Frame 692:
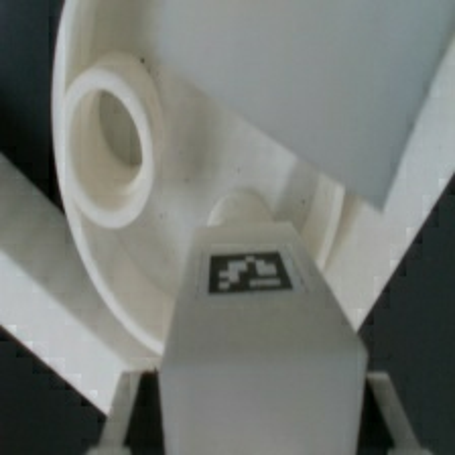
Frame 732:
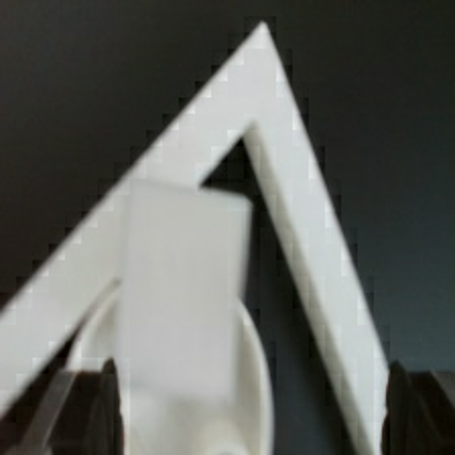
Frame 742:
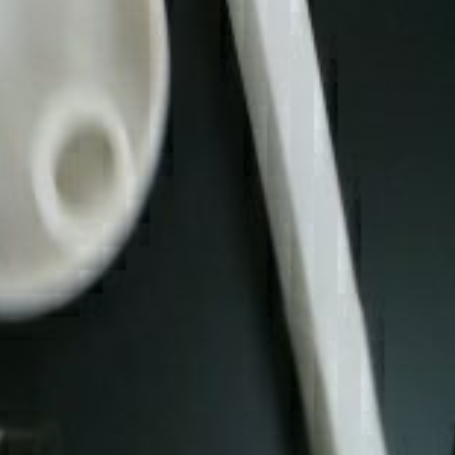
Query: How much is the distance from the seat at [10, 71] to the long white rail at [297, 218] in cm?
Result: 11.2 cm
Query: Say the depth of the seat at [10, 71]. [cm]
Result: 16.9 cm
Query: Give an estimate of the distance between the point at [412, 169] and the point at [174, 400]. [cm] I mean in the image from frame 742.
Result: 13.4 cm
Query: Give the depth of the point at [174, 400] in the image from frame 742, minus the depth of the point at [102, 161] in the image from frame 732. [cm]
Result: 3.6 cm
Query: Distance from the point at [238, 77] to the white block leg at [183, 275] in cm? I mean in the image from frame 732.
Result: 6.8 cm
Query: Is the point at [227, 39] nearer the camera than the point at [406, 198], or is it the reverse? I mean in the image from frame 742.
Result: the point at [227, 39]
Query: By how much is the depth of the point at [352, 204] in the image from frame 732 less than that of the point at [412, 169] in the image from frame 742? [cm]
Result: 3.9 cm
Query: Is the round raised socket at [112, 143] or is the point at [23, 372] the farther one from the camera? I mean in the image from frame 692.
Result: the point at [23, 372]
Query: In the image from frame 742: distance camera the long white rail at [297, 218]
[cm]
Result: 18.3 cm
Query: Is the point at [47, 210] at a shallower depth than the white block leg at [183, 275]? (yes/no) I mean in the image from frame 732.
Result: no
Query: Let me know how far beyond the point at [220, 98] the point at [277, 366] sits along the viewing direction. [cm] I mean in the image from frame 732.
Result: 3.7 cm
